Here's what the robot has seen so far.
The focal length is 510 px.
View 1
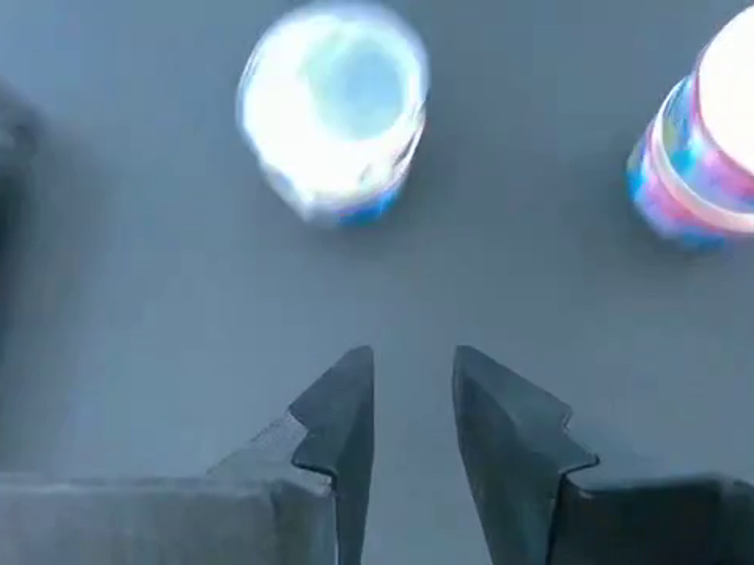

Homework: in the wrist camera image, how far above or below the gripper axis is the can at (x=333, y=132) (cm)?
up: 4.3
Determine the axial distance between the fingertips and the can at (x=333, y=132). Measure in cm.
14.7
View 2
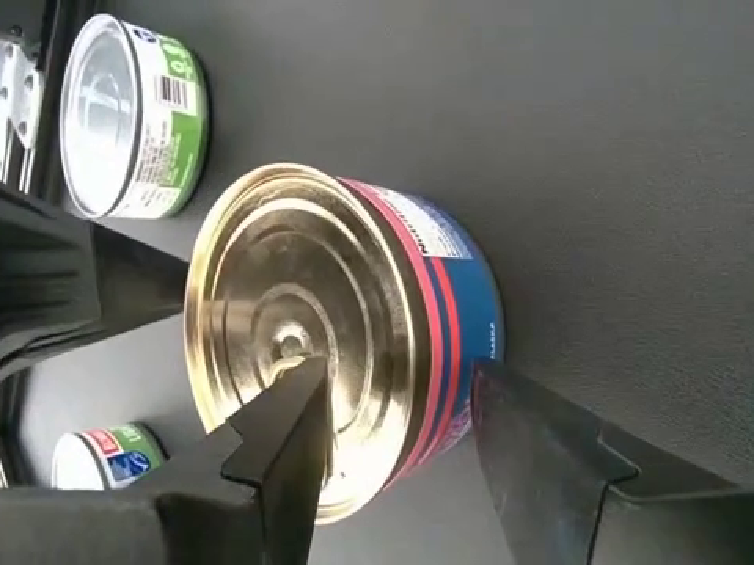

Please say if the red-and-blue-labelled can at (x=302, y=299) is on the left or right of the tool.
left
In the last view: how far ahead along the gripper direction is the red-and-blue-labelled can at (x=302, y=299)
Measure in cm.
1.4
